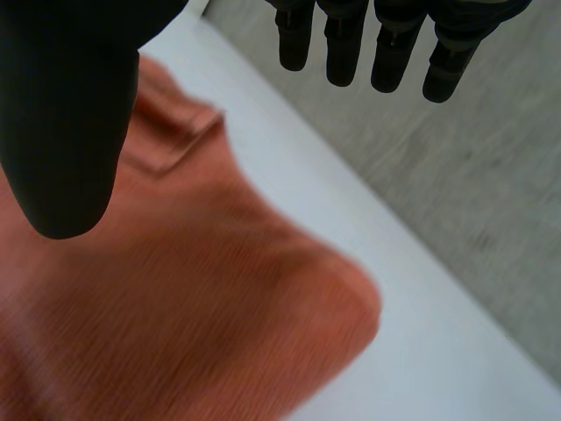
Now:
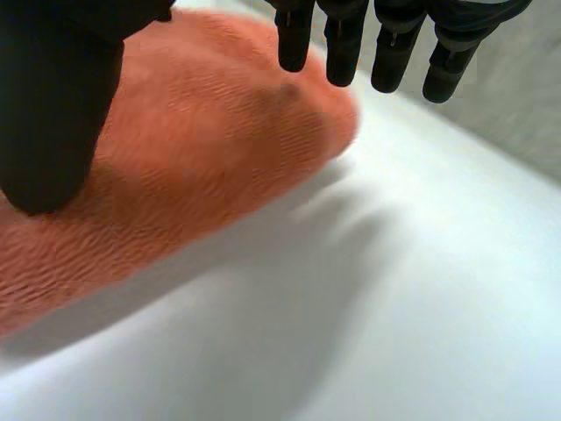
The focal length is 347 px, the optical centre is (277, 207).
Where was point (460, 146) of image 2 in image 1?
[379, 221]
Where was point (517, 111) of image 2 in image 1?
[430, 202]
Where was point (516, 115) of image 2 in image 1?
[429, 205]
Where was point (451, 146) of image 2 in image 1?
[371, 220]
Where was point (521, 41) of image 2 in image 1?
[442, 146]
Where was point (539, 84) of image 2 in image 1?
[449, 185]
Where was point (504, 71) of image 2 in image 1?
[426, 166]
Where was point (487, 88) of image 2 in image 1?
[411, 176]
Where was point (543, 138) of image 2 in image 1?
[445, 230]
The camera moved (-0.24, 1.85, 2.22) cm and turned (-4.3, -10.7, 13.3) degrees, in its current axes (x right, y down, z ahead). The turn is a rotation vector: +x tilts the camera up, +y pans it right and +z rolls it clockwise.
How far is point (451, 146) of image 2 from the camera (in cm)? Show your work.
In image 1: (371, 220)
Lens distortion: small
Without the rotation = (371, 220) rotated by (4.3, 10.7, -13.3) degrees = (442, 163)
Shift in y = 163 - 146 = 17 px
Pixels from centre = 163 - 207 = -44 px
Depth = (focal length * move down - pixels from centre * move ahead) / shift = (347 * 1.85 - (-44) * 2.22) / 17 = (641.95 - (-97.68)) / 17 = 739.63 / 17 = 43.5 cm
